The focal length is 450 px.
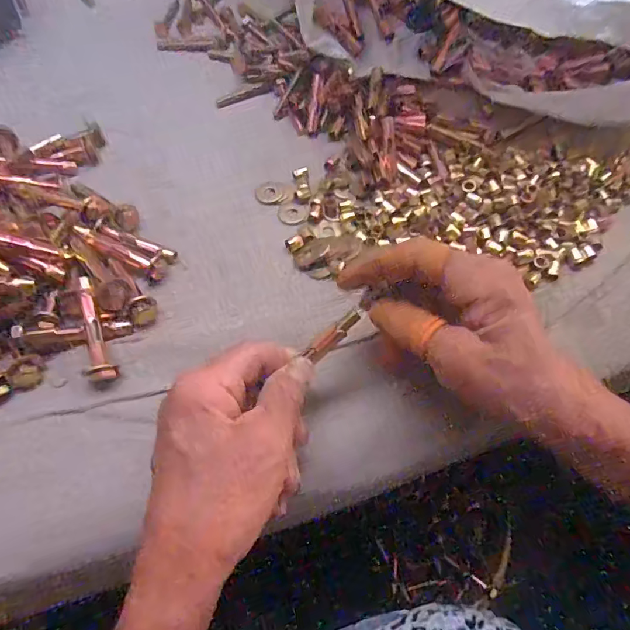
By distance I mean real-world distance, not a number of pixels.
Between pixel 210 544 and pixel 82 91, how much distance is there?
39.4cm

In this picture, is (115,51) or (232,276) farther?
(115,51)

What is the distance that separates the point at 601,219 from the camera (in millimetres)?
326

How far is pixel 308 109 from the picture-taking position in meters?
0.376

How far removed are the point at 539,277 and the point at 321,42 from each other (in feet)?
0.824

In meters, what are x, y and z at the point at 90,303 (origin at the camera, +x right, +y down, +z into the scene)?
(-0.133, -0.007, 0.267)

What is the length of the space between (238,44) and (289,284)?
0.263 metres

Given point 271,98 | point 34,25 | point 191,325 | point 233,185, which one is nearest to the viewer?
point 191,325

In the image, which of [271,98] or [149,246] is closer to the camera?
[149,246]

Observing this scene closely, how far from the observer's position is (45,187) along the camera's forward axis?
1.062 ft

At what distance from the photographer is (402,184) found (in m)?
0.342

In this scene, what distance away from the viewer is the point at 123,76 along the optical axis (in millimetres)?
407

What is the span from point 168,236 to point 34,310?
0.098 m

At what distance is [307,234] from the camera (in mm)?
323

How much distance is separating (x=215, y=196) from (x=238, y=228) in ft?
0.126

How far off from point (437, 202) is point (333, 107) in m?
0.125

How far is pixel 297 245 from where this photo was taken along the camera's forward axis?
31.7cm

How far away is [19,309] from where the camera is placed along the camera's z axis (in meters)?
0.262

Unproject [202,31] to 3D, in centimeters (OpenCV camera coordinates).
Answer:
(-10.9, -27.5, 43.8)

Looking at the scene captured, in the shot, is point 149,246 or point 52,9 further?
point 52,9

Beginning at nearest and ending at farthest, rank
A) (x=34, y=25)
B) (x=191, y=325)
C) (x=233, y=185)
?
(x=191, y=325)
(x=233, y=185)
(x=34, y=25)

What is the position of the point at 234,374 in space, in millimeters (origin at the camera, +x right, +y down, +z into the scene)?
(-37, 28, 209)

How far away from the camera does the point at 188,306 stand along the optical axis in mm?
292
